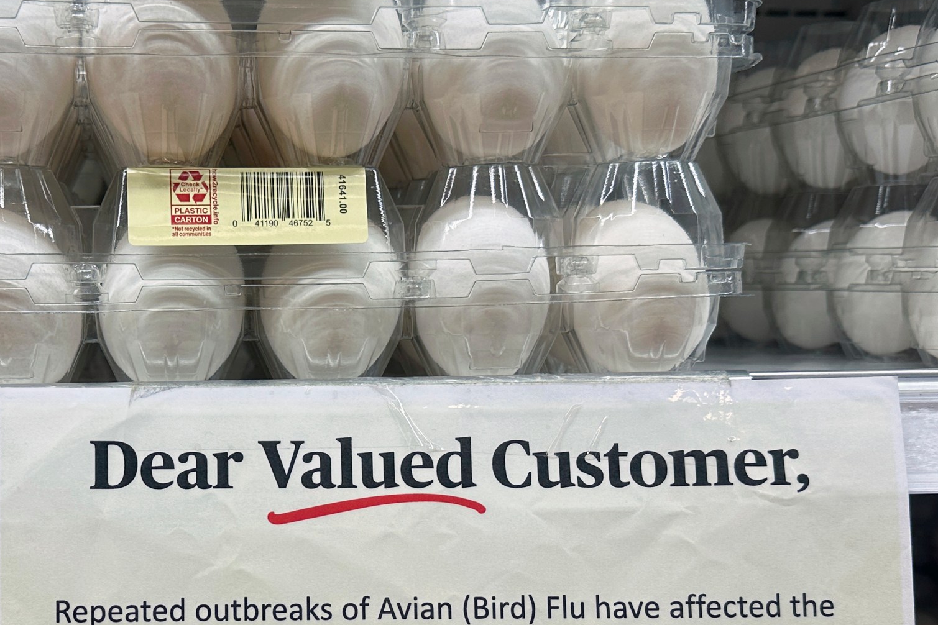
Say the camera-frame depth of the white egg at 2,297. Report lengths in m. approximately 0.360 m
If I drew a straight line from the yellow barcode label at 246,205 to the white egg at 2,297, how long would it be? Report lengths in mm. approximately 77 mm
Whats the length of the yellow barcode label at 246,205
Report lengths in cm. approximately 6.9 cm
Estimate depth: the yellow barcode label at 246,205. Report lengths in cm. approximately 36.1 cm
